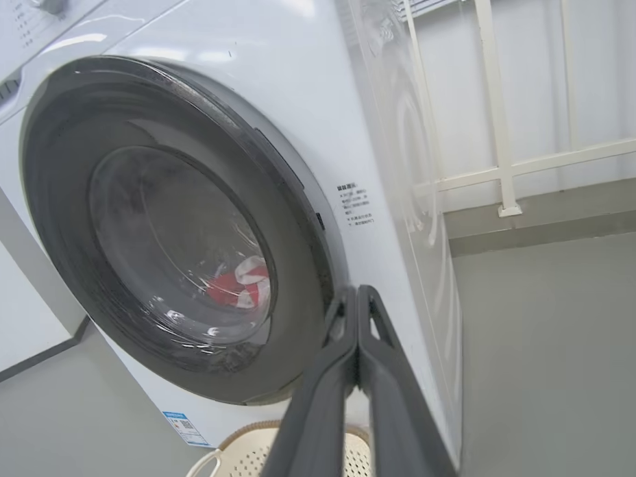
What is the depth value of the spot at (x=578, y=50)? 97.7 cm
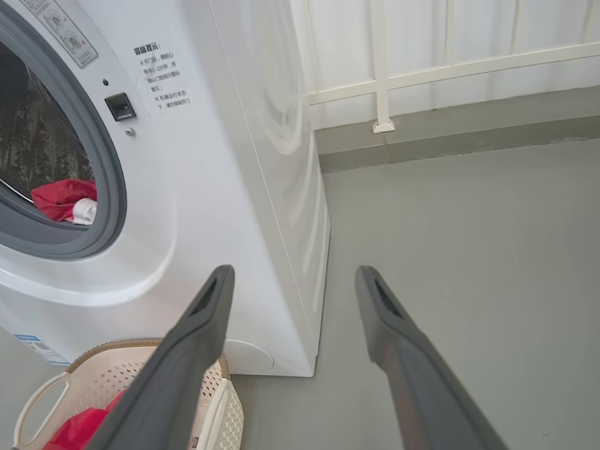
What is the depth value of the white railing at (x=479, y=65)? 104.4 cm
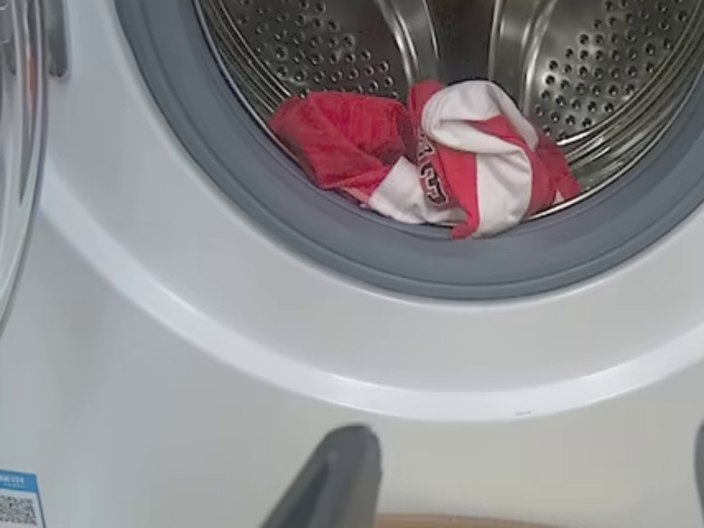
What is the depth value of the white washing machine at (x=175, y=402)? 51.0 cm
